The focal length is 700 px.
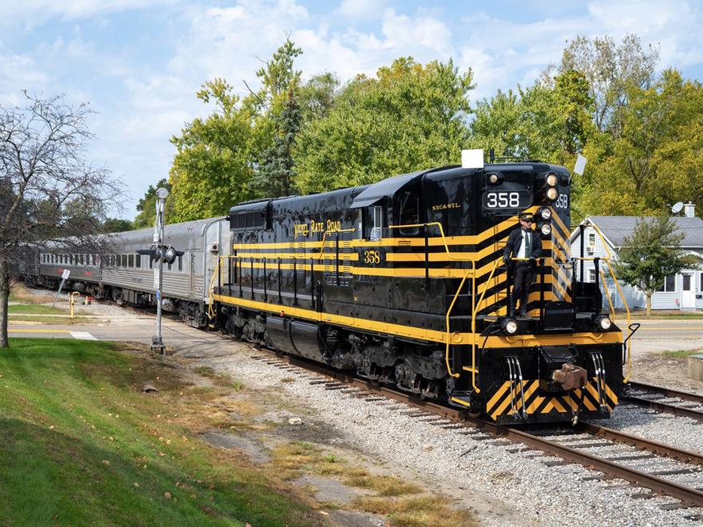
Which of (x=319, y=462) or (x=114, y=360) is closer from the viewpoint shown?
(x=319, y=462)

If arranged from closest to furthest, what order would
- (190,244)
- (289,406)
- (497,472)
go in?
(497,472) < (289,406) < (190,244)

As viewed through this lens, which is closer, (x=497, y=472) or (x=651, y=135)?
(x=497, y=472)

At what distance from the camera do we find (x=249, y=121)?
44527 mm

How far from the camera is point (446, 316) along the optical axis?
10.2m

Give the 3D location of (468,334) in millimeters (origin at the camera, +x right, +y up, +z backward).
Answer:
(1694, -1037, -10104)

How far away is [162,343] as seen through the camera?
64.7ft

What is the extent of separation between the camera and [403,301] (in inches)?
458

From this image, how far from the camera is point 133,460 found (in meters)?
8.09

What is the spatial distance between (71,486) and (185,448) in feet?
10.1

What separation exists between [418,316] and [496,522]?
4.40 meters

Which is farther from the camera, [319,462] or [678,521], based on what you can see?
[319,462]

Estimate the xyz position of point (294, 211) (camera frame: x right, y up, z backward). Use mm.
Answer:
(-1376, 1243, -16816)

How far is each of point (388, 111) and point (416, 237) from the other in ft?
73.4

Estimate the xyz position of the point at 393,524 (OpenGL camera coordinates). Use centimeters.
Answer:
(42, -262, -698)

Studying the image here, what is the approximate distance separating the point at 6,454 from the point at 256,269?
40.0 feet

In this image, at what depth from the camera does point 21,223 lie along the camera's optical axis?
43.9ft

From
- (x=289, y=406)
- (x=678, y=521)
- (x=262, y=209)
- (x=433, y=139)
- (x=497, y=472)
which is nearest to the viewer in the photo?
(x=678, y=521)

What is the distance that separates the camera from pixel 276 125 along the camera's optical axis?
47.1m

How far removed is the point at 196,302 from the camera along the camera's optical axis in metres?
24.2

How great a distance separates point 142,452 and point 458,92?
87.5 ft

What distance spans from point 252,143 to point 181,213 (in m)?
11.6

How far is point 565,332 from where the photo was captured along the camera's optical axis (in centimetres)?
1021
